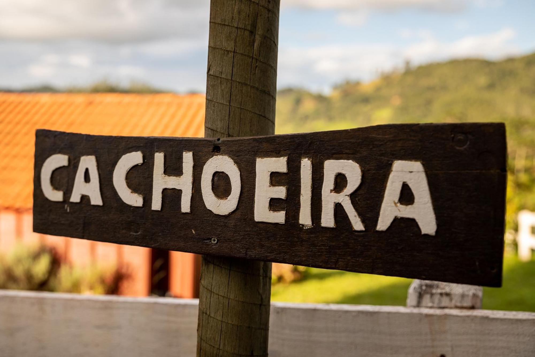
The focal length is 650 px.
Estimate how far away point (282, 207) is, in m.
0.994
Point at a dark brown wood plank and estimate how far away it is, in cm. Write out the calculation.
Position in the image: (290, 242)
Edge pixels: (33, 191), (502, 207)
Apparent size = sqrt((502 - 33)^2 + (207 - 191)^2) = 469 px
Actual size: about 69.4 cm
Depth = focal length * actual size / apparent size = 650 * 69.4 / 469 = 96.2 cm
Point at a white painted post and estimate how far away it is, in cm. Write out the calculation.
Position in the image: (444, 295)
Edge pixels: (407, 293), (482, 297)
Apparent size = sqrt((482 - 407)^2 + (297 - 293)^2) = 75 px
Actual size: about 13.9 cm
Depth = focal length * actual size / apparent size = 650 * 13.9 / 75 = 120.5 cm
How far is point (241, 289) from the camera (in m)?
1.076
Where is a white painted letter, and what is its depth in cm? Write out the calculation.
Position in the image: (419, 194)
Edge pixels: (402, 161), (422, 233)
Apparent size = sqrt((422 - 402)^2 + (233 - 161)^2) = 75 px
Actual size: about 10.6 cm
Depth = focal length * actual size / apparent size = 650 * 10.6 / 75 = 91.9 cm
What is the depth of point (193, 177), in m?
1.055
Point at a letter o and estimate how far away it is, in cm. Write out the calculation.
Position in the image: (207, 185)
Edge pixels: (220, 155), (221, 215)
Apparent size = sqrt((221 - 220)^2 + (215 - 155)^2) = 60 px
Actual size: about 9.6 cm
Depth = focal length * actual size / apparent size = 650 * 9.6 / 60 = 104.0 cm
